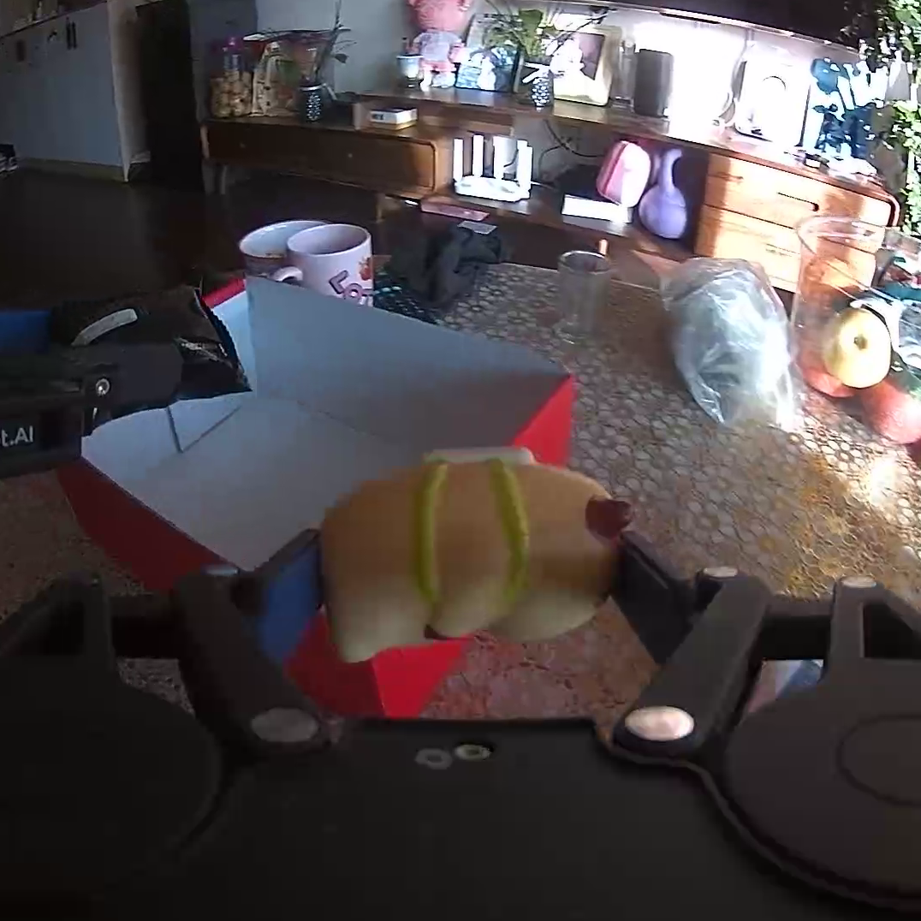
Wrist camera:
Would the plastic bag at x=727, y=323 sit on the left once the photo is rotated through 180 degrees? yes
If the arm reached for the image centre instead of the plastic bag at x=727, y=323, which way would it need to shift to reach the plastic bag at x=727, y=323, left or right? right
